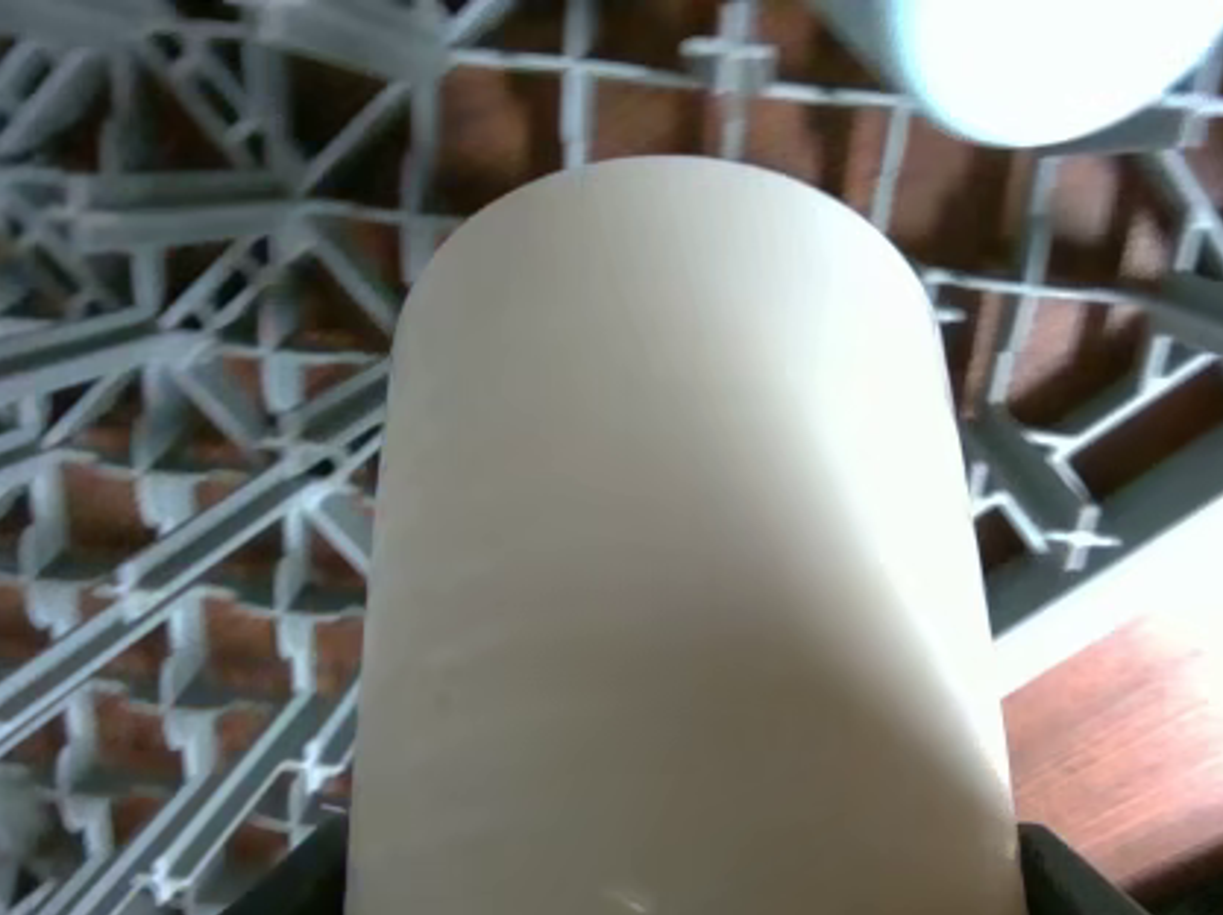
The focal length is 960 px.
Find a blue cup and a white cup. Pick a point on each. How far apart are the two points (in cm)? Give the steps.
Blue cup: pixel (1042, 45), depth ~ 13.3 cm
White cup: pixel (667, 588), depth ~ 7.5 cm
Difference across the image ~ 8.9 cm
Depth difference = 13.3 - 7.5 = 5.8 cm
Distance = sqrt(difference across the image**2 + depth difference**2) = sqrt(8.9**2 + 5.8**2) = 10.6 cm
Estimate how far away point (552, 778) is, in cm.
7.1
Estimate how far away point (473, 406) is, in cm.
8.8
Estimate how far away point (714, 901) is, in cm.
6.7
